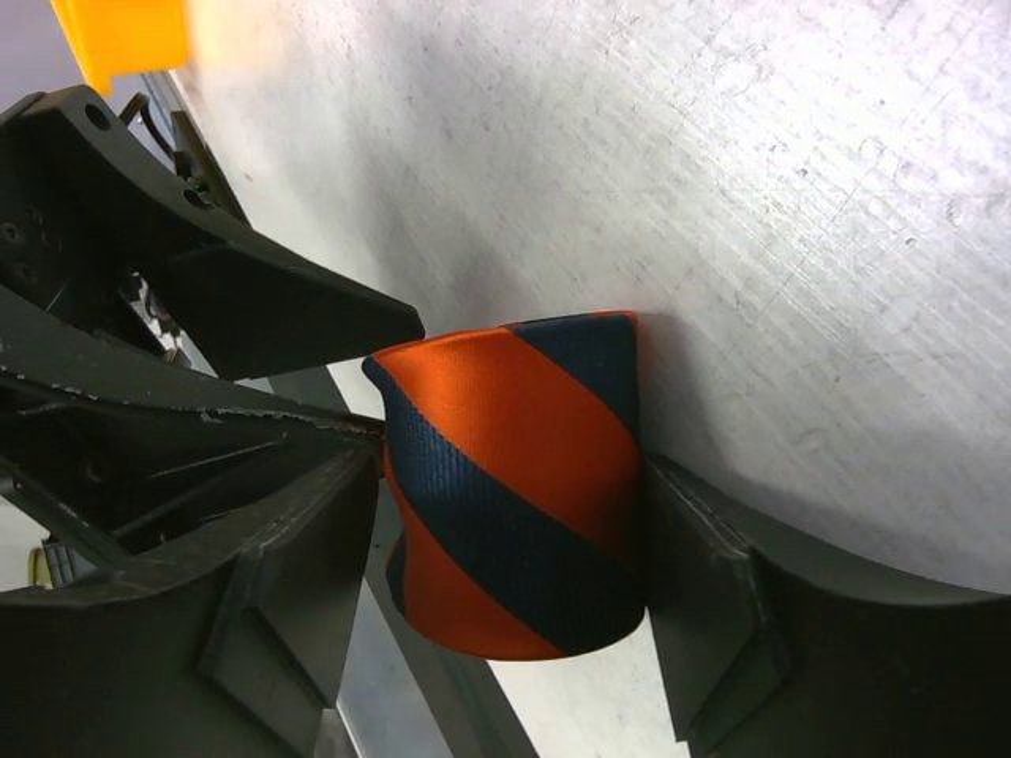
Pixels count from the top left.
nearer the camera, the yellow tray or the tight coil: the tight coil
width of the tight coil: 51 millimetres
